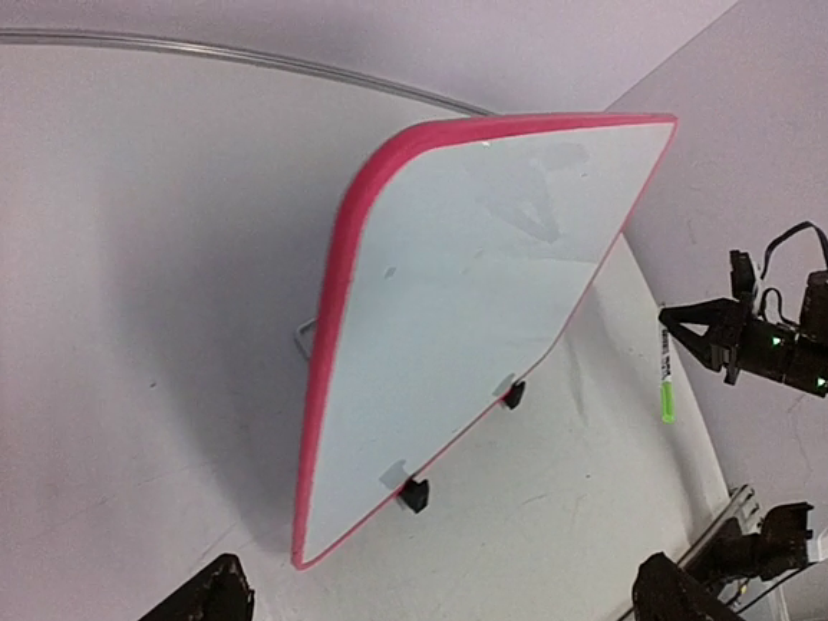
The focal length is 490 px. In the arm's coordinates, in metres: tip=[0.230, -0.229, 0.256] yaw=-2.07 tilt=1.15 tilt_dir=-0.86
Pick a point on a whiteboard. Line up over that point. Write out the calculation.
Whiteboard: at (477, 225)
Where the gripper would land: (208, 587)
Gap right in the picture: about 0.016 m
Gap up in the picture: about 0.116 m
Picture right, in the arm's axes = (cos(yaw), sin(yaw)) = (cos(-2.07), sin(-2.07)) = (-0.479, -0.878)
Picture up, in the arm's axes = (-sin(yaw), cos(yaw)) = (0.878, -0.479)
Move = gap right * picture right + gap up * picture up = 0.016 * (-0.479, -0.878) + 0.116 * (0.878, -0.479) = (0.094, -0.070) m
Target = tip + move = (0.230, -0.229) + (0.094, -0.070) = (0.324, -0.299) m
Length of the move = sqrt(0.094^2 + (-0.070)^2) = 0.117 m
Lined up to begin with (within 0.02 m)? 0.117 >= 0.02, so no
